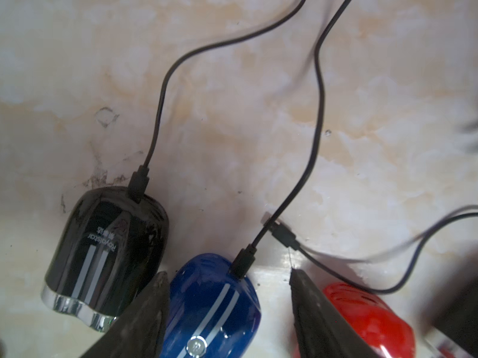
<question>Tell me the horizontal and vertical moves to align the end effector with the blue shaver at (211, 310).</question>
<answer>left by 0.3 in, down by 0.6 in</answer>
<question>Tell me the horizontal and vertical moves to align the end effector with the red shaver at (370, 319).
(A) left by 2.9 in, up by 0.9 in
(B) right by 2.9 in, up by 0.9 in
(C) right by 2.9 in, down by 0.9 in
(D) left by 2.9 in, down by 0.9 in</question>
<answer>C</answer>
<question>Tell me the horizontal and vertical moves to align the end effector with the black shaver at (106, 257).
(A) right by 2.4 in, up by 0.2 in
(B) left by 2.4 in, up by 0.2 in</question>
<answer>B</answer>
<question>What's the distance between the gripper's fingertips and the loose connector at (282, 233)?
(A) 0.7 in
(B) 0.4 in
(C) 1.9 in
(D) 1.2 in</question>
<answer>C</answer>
<question>Where along the depth axis is the black shaver at (106, 257), counting from the camera?
(A) 8.6 in
(B) 1.9 in
(C) 4.0 in
(D) 0.9 in</question>
<answer>C</answer>
